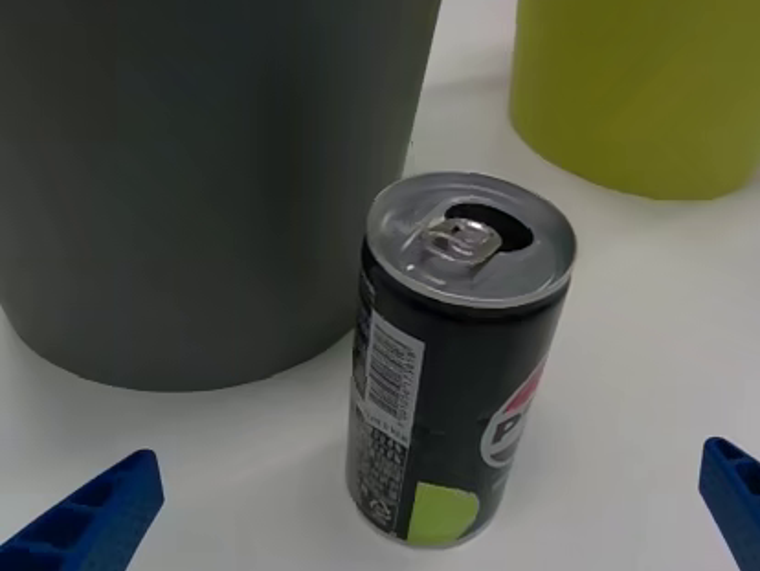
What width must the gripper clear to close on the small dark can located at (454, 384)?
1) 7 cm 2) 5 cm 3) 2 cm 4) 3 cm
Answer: 2
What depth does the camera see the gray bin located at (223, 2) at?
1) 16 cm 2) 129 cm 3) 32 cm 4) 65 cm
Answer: 1
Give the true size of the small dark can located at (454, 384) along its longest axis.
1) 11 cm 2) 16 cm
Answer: 1
